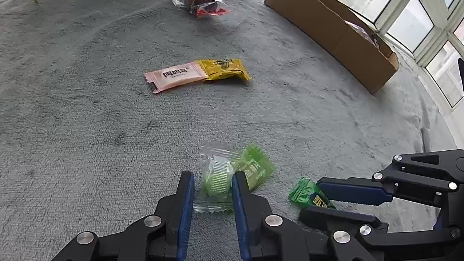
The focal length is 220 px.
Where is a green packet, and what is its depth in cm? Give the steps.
Location: (254, 162)
Edges: (242, 152), (264, 180)
Size in pixels = √((264 − 242)² + (180 − 152)²) = 36 px
Real size ≈ 2.3 cm
Distance = focal length × real size ÷ size in pixels = 220 × 2.3 ÷ 36 = 14.1 cm
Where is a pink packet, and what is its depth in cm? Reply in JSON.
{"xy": [167, 78], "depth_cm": 16.3}
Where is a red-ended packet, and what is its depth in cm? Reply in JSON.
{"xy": [199, 2], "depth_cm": 22.4}
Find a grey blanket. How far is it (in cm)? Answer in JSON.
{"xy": [52, 140], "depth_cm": 11.0}
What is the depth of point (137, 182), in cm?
11.5
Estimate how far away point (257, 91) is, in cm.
19.2
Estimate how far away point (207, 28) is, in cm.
23.1
